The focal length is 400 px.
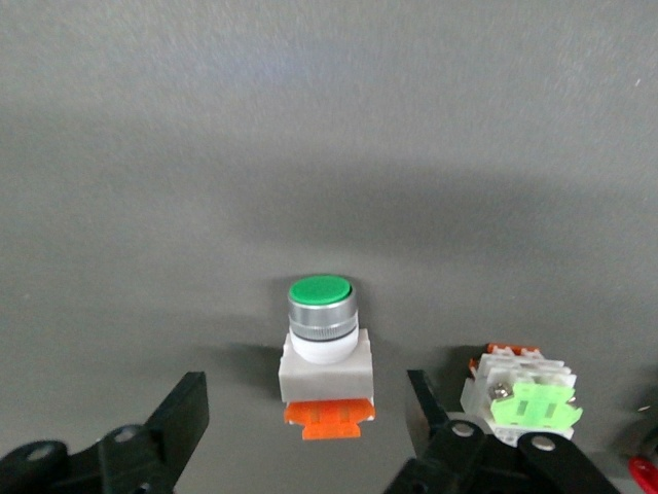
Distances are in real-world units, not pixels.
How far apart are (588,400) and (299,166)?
0.578 ft

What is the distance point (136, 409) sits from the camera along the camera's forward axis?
0.19 m

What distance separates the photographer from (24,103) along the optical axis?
0.15m

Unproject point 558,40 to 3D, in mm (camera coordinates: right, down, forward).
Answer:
(80, -74, 138)

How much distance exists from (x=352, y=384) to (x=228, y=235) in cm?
7.7

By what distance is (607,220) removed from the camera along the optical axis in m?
0.16

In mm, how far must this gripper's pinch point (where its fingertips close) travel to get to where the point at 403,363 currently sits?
49

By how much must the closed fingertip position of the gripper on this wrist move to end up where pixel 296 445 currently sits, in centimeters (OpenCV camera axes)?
(-0.8, 3.6, 3.6)

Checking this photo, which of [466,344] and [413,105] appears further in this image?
[466,344]

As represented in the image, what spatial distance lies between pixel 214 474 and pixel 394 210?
6.55 inches

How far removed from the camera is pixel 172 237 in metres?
0.16

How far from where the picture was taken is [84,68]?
14.2 cm

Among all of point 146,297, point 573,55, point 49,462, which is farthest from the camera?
point 146,297

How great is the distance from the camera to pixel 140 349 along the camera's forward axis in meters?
0.18

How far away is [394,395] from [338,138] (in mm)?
121

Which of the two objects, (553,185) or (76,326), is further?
(76,326)

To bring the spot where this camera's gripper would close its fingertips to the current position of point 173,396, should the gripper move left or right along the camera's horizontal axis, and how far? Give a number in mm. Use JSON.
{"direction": "left", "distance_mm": 43}

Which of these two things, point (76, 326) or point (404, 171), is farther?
point (76, 326)

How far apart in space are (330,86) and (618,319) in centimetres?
16.0

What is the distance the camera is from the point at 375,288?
171 mm

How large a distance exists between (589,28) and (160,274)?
18.7cm

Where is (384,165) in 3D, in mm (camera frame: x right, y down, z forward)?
(20, -33, 153)

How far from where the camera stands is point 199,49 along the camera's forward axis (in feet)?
0.46

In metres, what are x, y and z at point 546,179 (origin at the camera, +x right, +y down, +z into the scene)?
(0.084, -0.028, 0.155)

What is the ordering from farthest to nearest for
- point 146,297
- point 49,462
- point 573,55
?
point 146,297
point 573,55
point 49,462

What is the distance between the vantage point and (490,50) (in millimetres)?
139

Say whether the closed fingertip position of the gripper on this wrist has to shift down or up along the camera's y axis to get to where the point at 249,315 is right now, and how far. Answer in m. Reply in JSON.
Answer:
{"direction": "up", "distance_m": 0.034}
